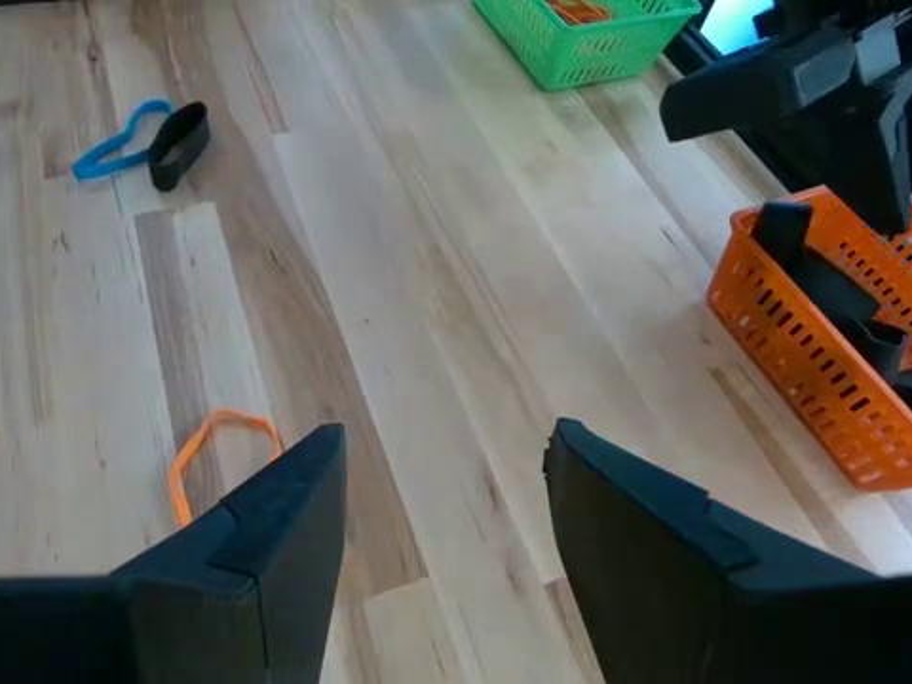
If I want the jaws centered on the orange basket at x=901, y=449 vertically in the wrist view, how far up or down do I go? Use a full sentence. -> According to the wrist camera, the orange basket at x=901, y=449 sits relative to the claw's center line at 8.0 cm down.
Is the gripper currently to the right of the orange basket at x=901, y=449, so that it must move left? -> Nope
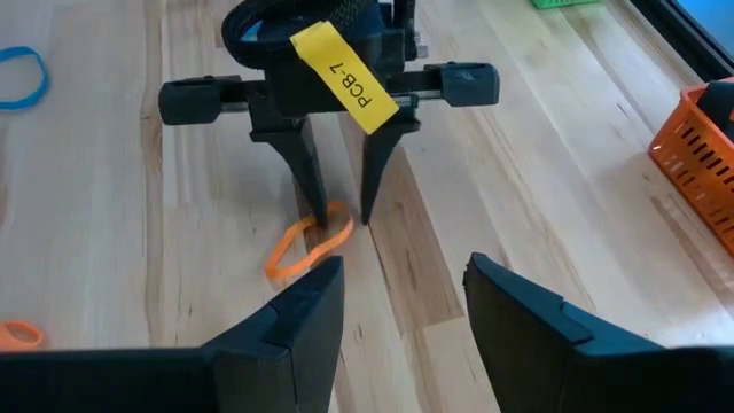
Is the gripper currently to the right of the orange basket at x=692, y=148, so that it must move left? -> Nope
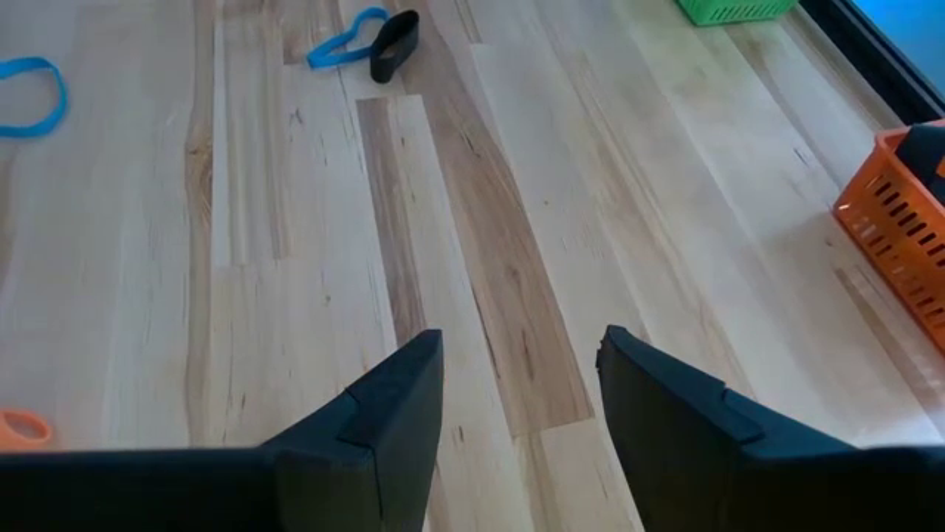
Is the gripper currently to the right of the orange basket at x=888, y=212, so that it must move left? -> Nope
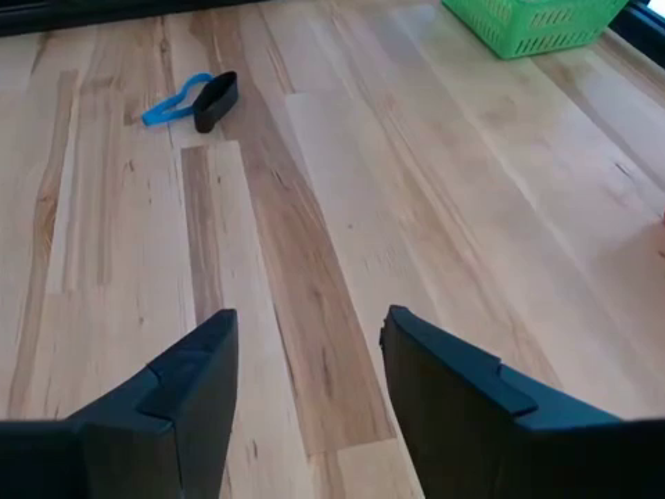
Is the gripper currently to the right of the green basket at x=524, y=28, so that it must move left? -> Nope
